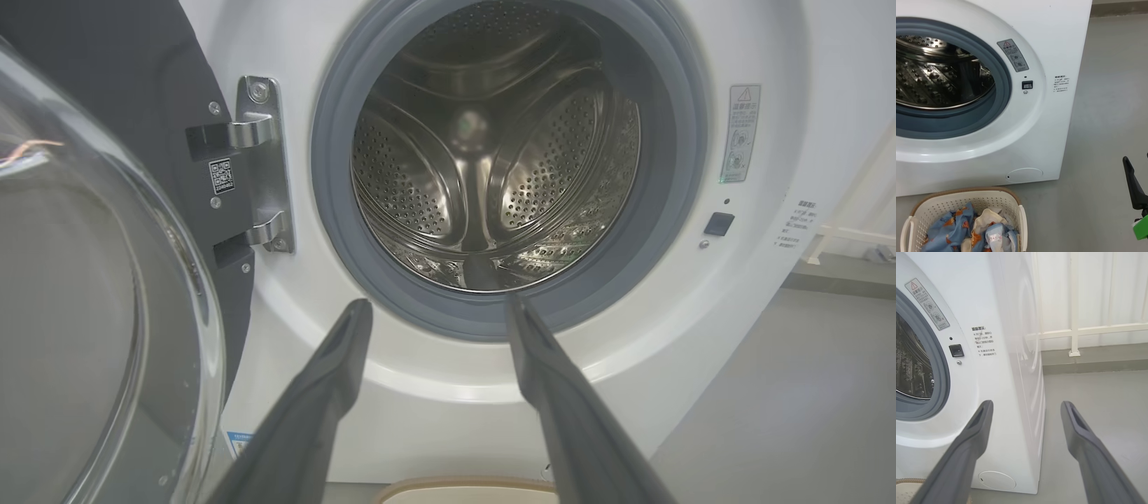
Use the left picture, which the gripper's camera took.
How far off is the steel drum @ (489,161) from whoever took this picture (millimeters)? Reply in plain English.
Depth: 563 millimeters.
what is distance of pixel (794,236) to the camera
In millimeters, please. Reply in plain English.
Maybe 286 millimeters.
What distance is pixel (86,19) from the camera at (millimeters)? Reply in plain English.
It's roughly 114 millimeters from the lens.
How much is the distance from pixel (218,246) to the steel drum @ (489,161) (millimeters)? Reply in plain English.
I'd say 425 millimeters.
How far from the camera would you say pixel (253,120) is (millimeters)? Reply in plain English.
Close to 226 millimeters.
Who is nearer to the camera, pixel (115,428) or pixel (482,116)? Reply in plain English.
It looks like pixel (115,428) is nearer.
